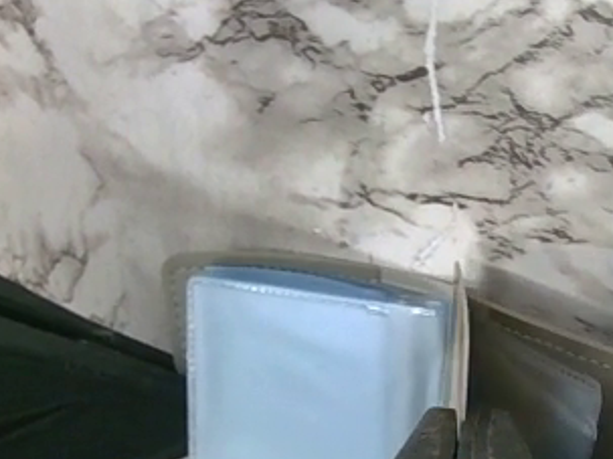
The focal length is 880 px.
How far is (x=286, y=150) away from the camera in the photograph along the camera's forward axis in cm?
23.1

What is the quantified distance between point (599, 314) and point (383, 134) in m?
0.068

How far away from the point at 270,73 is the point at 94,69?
0.083m

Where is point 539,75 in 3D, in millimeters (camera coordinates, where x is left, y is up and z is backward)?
(-46, 31, -172)

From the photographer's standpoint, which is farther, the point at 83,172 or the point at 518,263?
the point at 83,172

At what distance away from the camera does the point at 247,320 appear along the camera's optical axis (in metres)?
0.210

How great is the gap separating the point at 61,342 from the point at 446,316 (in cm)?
9.1

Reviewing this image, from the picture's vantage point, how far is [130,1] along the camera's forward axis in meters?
0.277

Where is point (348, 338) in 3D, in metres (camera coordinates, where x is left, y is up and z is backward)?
(-0.010, -0.024, -0.196)

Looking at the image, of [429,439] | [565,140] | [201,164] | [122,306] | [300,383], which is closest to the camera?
[429,439]

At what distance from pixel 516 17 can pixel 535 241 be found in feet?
0.147

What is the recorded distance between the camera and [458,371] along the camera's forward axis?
18.6cm

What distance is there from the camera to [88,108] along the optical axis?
30.0cm

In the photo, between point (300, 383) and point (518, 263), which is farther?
point (300, 383)

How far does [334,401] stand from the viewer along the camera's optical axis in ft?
0.657

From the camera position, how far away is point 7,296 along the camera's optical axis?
224 millimetres

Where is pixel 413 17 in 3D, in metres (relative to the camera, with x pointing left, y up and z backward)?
(-0.024, 0.046, -0.196)

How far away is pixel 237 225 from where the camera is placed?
0.248 meters

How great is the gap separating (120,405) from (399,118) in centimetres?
9.7

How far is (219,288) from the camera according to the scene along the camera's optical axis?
8.40 inches

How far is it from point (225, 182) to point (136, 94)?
0.156 feet

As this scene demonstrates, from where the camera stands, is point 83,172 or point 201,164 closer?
point 201,164

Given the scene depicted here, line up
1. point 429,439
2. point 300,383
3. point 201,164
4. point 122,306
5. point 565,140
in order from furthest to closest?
1. point 122,306
2. point 201,164
3. point 300,383
4. point 565,140
5. point 429,439
